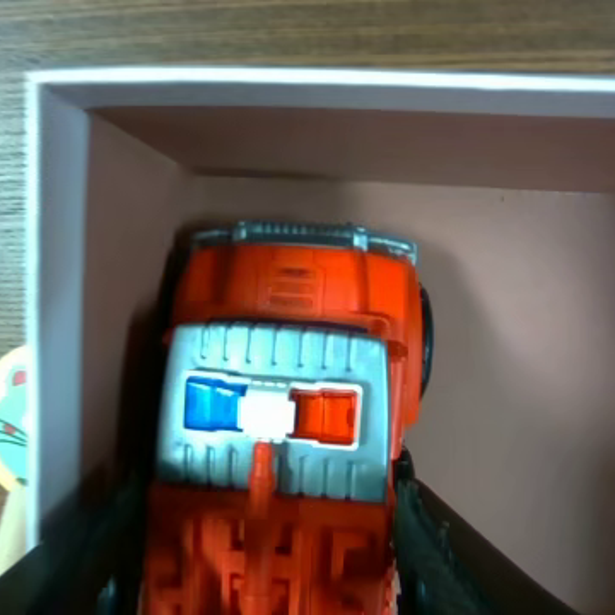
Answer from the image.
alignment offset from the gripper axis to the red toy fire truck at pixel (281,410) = 0.2 cm to the right / 1.8 cm up
